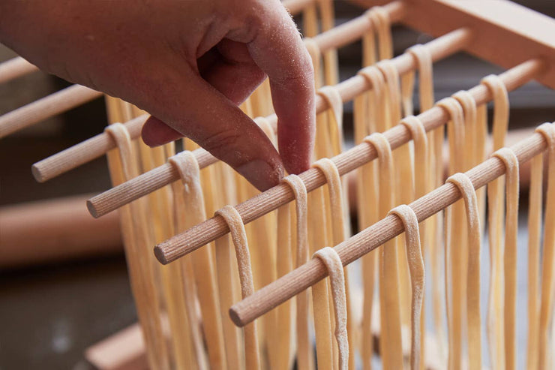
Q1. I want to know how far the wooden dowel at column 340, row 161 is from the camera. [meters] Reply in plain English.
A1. In this image, the depth of the wooden dowel at column 340, row 161 is roughly 0.422 m.

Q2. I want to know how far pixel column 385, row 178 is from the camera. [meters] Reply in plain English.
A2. In this image, the depth of pixel column 385, row 178 is roughly 0.453 m.

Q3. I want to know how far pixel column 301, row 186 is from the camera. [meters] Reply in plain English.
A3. In this image, the depth of pixel column 301, row 186 is roughly 0.409 m.

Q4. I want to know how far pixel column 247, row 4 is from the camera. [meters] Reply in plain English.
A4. In this image, the depth of pixel column 247, row 4 is roughly 0.371 m.

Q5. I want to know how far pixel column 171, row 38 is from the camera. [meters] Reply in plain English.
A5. In this image, the depth of pixel column 171, row 38 is roughly 0.373 m.

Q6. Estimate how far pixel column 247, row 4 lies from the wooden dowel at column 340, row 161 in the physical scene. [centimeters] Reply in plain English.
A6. The straight-line distance between the wooden dowel at column 340, row 161 and pixel column 247, row 4 is 8.6 cm.

